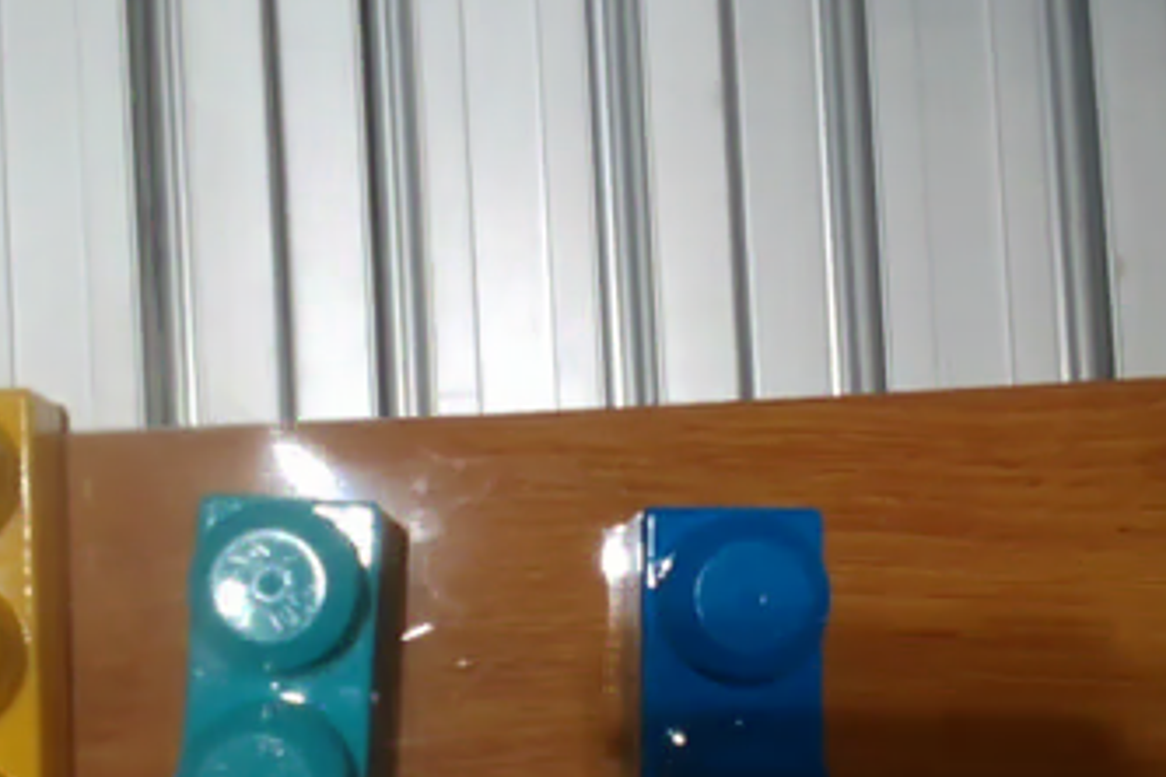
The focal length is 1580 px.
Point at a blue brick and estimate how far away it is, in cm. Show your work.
Position in the image: (737, 715)
Endpoints: (642, 754), (824, 754)
Size in the image = 824 - 642 = 182 px
True size ≈ 3.0 cm
Distance = focal length · true size / size in the image = 1580 · 3.0 / 182 = 26.0 cm
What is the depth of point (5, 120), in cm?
31.0
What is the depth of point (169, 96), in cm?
31.0
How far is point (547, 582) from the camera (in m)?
0.30
